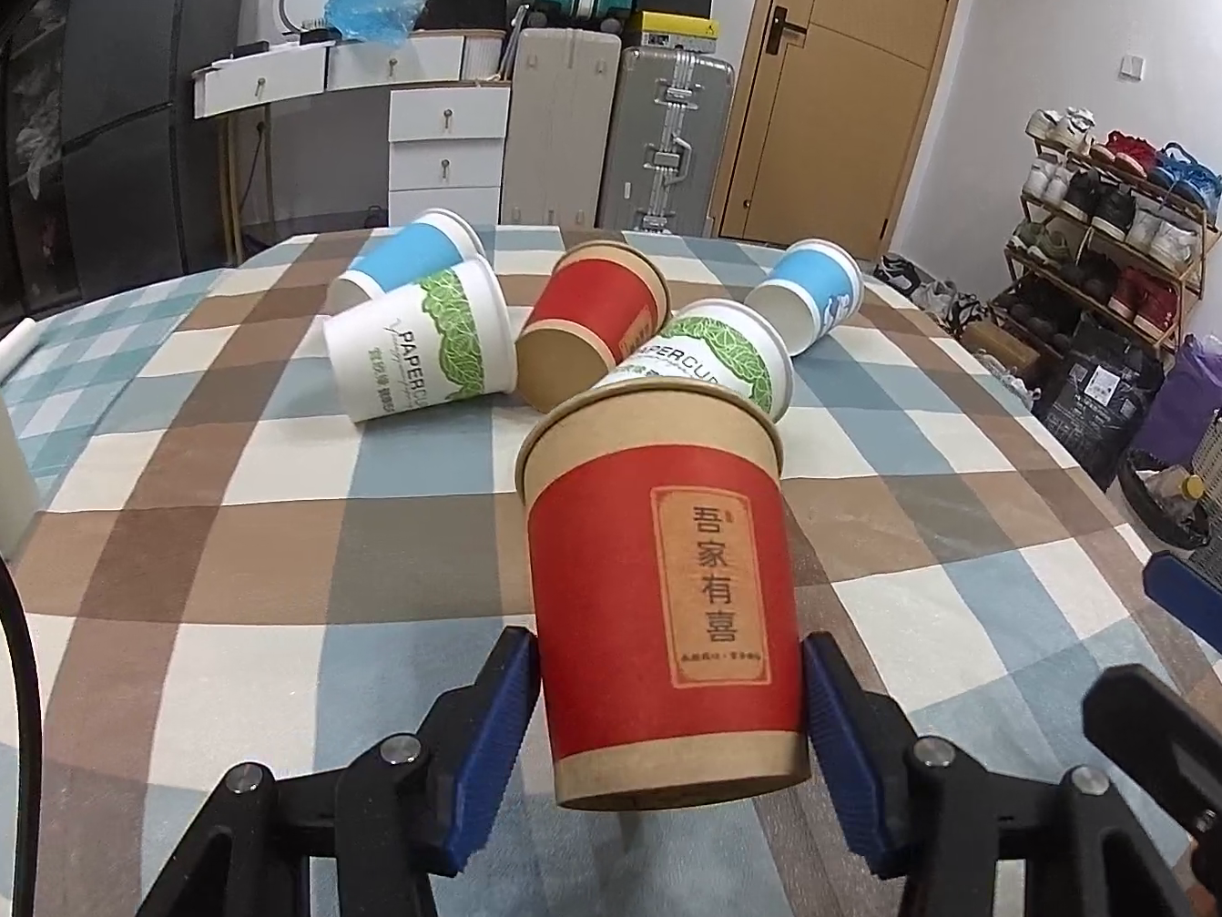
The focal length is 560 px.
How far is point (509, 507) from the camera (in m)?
0.247
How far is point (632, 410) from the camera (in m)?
0.131
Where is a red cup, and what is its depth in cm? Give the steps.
Position in the image: (647, 484)
Edges: (535, 605), (791, 580)
Apparent span = √((791 - 535)² + (605 - 580)²) = 257 px
Real span ≈ 5.8 cm
Distance = focal length × real span / apparent span = 560 × 5.8 / 257 = 12.6 cm
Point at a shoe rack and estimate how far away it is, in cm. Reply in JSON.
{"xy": [1017, 258], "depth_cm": 156.2}
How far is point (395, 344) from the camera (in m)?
0.240
